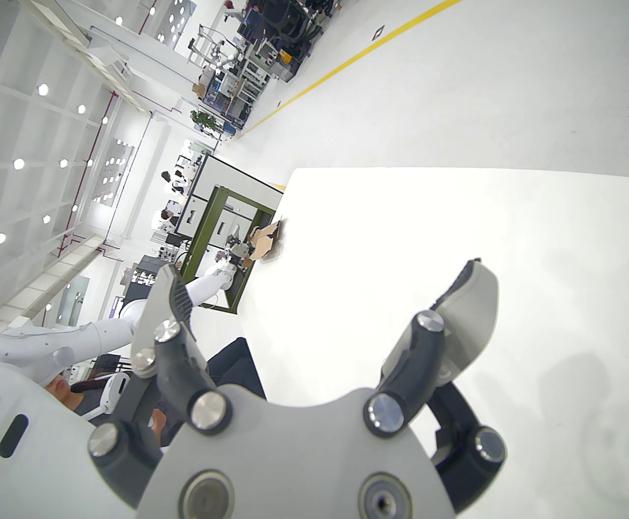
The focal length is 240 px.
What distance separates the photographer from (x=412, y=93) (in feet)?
4.824

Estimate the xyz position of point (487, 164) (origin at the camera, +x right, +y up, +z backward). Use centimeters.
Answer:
(73.9, 32.9, -89.8)

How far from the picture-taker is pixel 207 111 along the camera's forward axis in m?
5.678

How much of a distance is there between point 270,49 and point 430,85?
376.3cm

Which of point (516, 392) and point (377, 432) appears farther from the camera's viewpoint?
point (516, 392)

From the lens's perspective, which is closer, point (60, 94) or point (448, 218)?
point (448, 218)

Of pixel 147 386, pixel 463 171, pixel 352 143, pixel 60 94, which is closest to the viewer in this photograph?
pixel 147 386

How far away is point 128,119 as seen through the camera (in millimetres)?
5915

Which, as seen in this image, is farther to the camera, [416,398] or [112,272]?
[112,272]

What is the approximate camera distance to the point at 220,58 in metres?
4.997

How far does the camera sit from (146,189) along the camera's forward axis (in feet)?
19.442

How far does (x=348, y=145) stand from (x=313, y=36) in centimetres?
326.2

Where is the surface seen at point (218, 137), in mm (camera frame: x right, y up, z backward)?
(-2271, 2823, -6025)

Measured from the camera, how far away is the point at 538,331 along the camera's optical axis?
0.206 metres

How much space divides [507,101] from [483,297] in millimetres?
1297

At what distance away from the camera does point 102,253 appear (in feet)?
18.157

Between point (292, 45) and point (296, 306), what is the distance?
4799 millimetres

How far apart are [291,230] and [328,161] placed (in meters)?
1.614

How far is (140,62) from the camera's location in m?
4.678

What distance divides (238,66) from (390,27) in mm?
4182

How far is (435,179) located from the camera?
1.175 feet

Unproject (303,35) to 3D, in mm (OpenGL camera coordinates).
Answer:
(-27, 3522, -3725)

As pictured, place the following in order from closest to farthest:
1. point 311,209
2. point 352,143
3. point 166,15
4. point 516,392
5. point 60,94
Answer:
point 516,392
point 311,209
point 352,143
point 60,94
point 166,15
